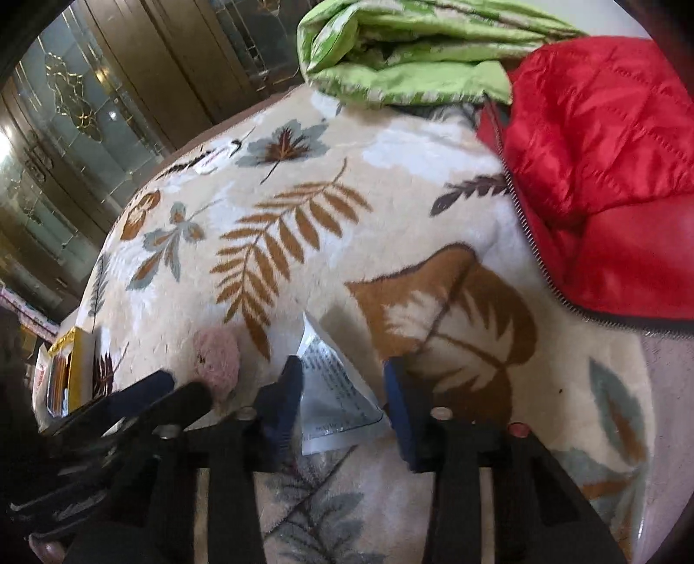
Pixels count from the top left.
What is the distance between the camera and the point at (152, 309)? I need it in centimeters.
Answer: 23.0
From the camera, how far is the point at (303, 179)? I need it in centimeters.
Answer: 25.4
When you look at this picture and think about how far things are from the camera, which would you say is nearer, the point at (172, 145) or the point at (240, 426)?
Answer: point at (240, 426)
